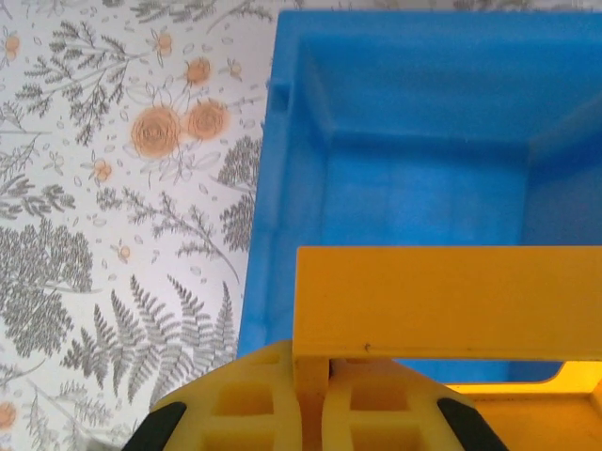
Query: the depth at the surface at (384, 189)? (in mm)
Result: 242mm
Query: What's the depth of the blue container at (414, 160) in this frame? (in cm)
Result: 24.0cm
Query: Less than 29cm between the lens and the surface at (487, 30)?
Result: Yep
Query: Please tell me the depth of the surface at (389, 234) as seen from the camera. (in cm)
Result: 24.0cm
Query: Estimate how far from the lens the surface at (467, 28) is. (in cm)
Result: 13.7cm
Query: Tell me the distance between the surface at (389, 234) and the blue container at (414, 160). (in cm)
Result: 5.1cm
